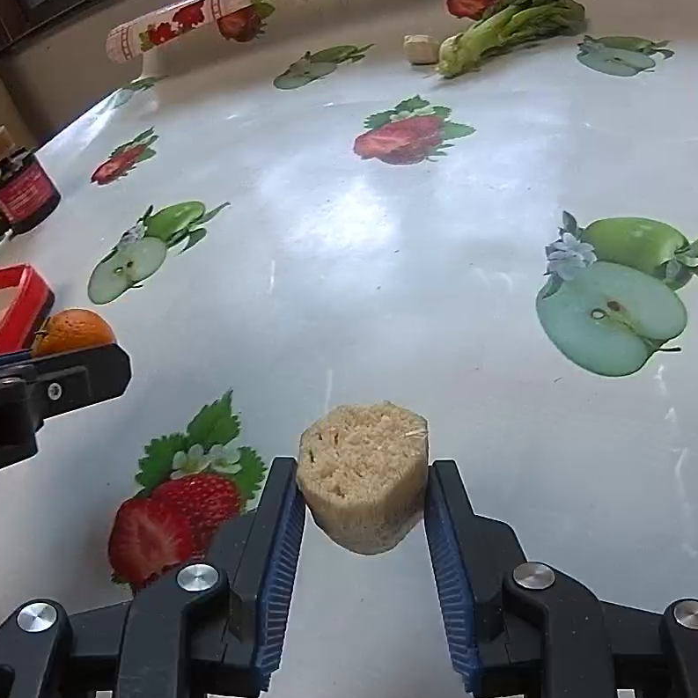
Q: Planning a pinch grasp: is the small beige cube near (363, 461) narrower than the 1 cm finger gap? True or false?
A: false
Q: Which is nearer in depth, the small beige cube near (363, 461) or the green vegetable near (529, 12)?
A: The small beige cube, I think.
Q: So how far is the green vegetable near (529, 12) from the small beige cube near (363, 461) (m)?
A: Close to 0.403 m.
